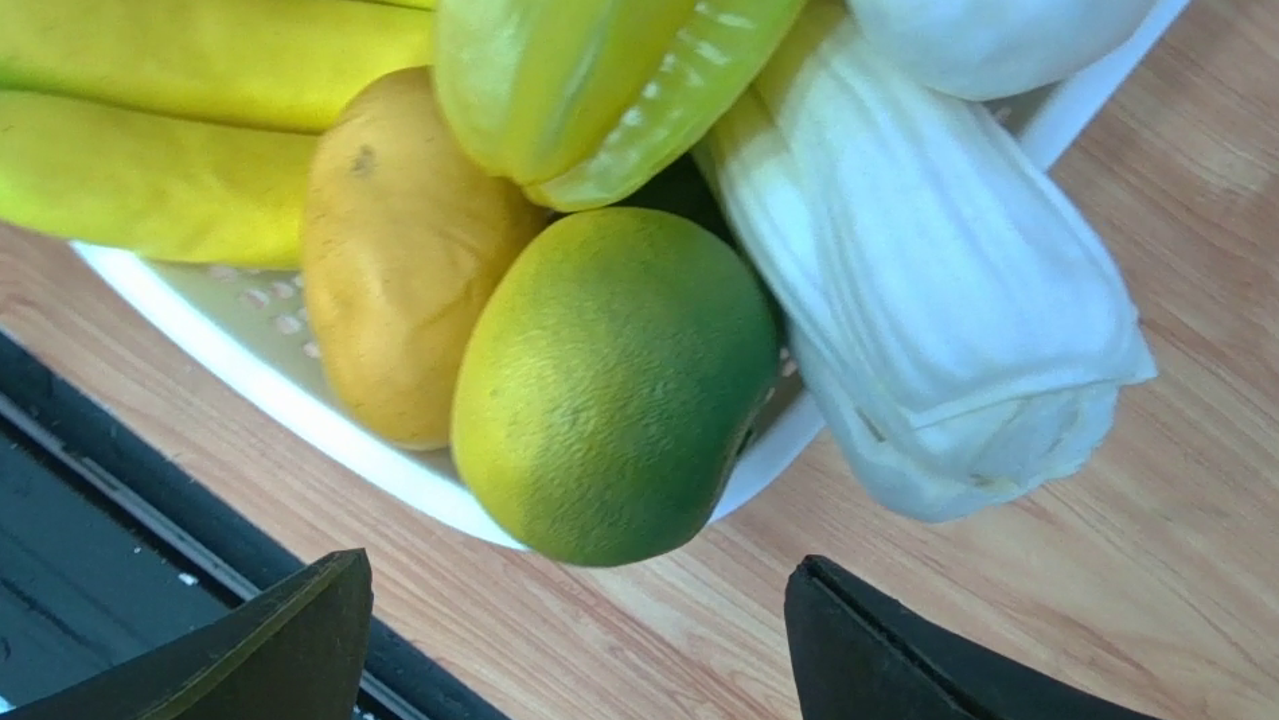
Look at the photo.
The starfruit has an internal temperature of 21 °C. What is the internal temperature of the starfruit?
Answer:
The starfruit's internal temperature is 21 °C.
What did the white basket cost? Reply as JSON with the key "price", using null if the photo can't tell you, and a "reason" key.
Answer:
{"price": null, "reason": "The photo does not show what the basket cost."}
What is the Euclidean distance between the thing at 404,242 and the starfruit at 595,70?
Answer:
5.6 cm
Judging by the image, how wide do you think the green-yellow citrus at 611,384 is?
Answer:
5.5 cm
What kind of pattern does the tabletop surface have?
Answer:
The tabletop has a wood-grain pattern.
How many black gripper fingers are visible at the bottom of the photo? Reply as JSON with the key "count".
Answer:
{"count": 2}
